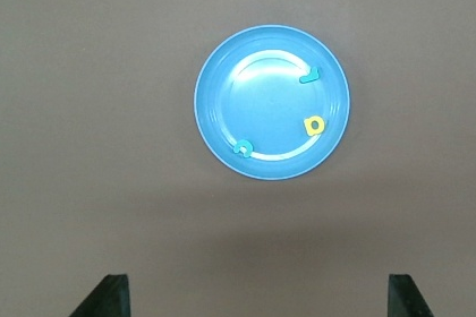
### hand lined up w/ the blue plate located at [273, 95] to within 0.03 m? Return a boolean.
False

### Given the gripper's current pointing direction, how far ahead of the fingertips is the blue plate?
0.421 m.

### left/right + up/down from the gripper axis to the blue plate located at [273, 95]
Left by 0.009 m and up by 0.055 m.

